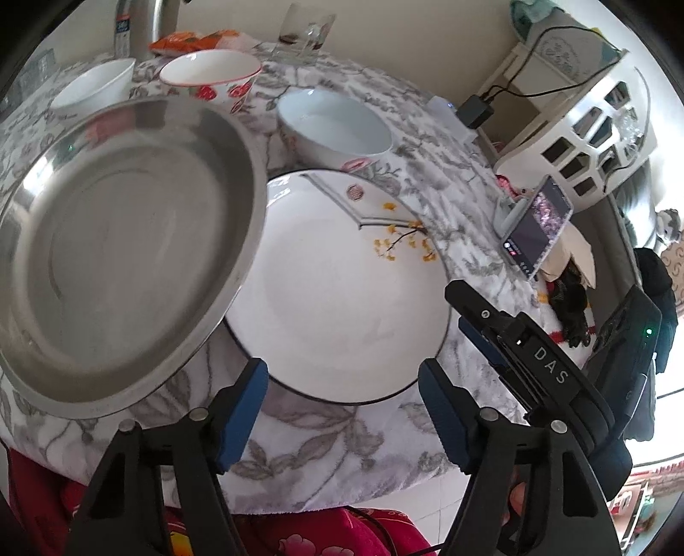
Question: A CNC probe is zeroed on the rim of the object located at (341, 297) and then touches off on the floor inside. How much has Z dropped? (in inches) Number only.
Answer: 1

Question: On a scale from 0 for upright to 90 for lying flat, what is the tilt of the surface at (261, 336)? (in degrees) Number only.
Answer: 43

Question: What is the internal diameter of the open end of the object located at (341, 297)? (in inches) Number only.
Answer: 7

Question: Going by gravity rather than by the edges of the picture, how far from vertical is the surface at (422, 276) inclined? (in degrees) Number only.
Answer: 49

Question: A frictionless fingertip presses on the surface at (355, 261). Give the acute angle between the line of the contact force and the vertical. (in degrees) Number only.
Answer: 2

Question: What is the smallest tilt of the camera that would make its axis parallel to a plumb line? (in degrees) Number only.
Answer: 31

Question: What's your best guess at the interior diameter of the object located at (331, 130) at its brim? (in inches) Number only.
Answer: 4

